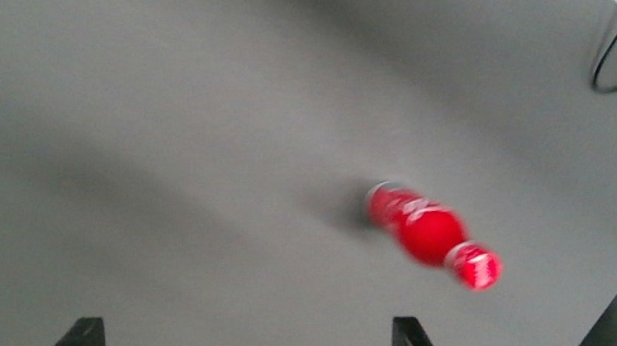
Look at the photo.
Q: Is the gripper going to be short of the bottle at (424, 226) even after moving 40 centimeters in the direction it points? Answer in JSON.
A: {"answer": false}
Q: Which way, and how far, should the hand shift sideways to be centered on the bottle at (424, 226)? In centimetres, please. Answer in JSON. Positive means right.
A: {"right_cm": 12.8}
